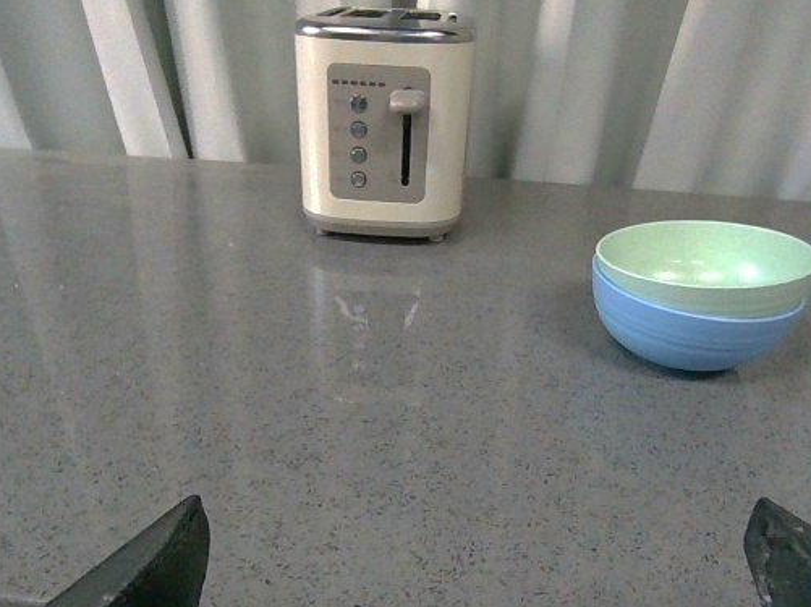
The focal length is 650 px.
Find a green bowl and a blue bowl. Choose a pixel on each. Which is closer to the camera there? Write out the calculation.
Green bowl: at (711, 269), depth ≈ 46.3 cm
Blue bowl: at (664, 335), depth ≈ 39.4 cm
Depths: 39.4 < 46.3
Closer: blue bowl
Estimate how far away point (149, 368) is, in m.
0.412
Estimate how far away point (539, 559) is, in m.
0.286
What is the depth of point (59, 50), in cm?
78.9
